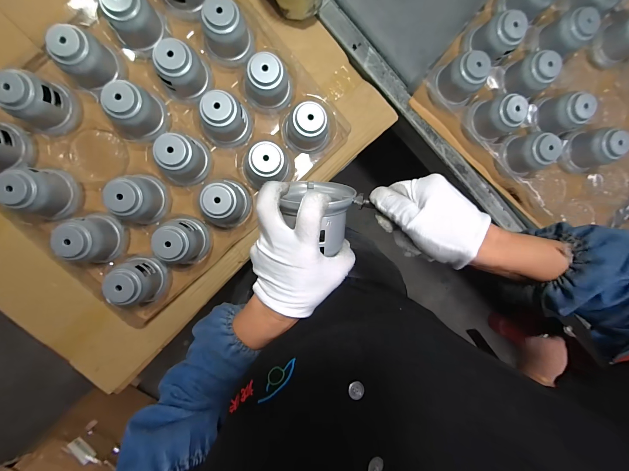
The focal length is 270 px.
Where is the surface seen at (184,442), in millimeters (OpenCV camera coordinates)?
(-119, 190, 252)

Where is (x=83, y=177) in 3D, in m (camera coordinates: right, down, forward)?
(-0.420, -0.107, 0.500)

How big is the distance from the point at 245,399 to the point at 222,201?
0.318 m

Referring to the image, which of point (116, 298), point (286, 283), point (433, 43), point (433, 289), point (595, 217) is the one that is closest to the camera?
point (286, 283)

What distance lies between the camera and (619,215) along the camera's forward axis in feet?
1.985

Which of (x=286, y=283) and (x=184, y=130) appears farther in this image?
(x=184, y=130)

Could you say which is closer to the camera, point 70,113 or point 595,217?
point 70,113

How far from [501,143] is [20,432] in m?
2.410

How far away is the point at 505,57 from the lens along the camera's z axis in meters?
0.567

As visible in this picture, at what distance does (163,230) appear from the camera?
456 mm

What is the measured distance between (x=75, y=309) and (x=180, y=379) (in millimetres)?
368

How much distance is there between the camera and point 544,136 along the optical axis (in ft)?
1.696

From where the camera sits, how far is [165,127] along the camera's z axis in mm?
501

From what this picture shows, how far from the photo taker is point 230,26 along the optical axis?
1.471ft

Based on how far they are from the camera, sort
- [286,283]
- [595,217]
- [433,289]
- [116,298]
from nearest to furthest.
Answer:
[286,283] < [116,298] < [595,217] < [433,289]

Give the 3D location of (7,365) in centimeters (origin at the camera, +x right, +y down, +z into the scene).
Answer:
(-147.5, 62.4, 131.9)

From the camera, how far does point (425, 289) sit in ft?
4.646

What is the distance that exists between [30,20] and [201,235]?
0.556 metres

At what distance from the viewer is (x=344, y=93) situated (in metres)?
0.559

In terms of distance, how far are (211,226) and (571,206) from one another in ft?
2.604

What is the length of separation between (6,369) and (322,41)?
1974 mm

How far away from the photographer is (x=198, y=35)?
503 mm

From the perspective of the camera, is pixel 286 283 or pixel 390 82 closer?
pixel 286 283
